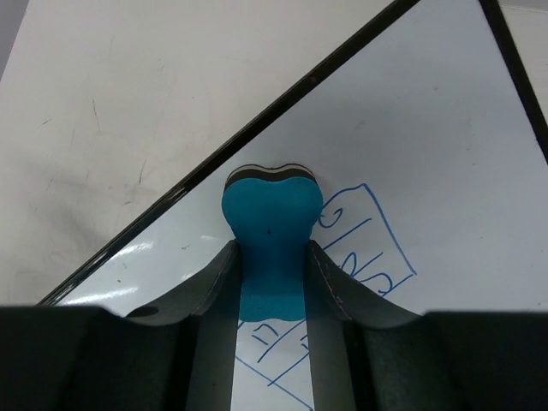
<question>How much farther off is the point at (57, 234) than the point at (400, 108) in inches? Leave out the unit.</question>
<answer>9.0</answer>
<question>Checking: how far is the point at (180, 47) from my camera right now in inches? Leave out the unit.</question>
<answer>13.4</answer>
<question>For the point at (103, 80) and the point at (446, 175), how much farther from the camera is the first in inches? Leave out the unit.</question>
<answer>8.5</answer>
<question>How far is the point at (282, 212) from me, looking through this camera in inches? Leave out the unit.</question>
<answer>5.1</answer>
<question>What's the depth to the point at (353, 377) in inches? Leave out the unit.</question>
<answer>2.4</answer>
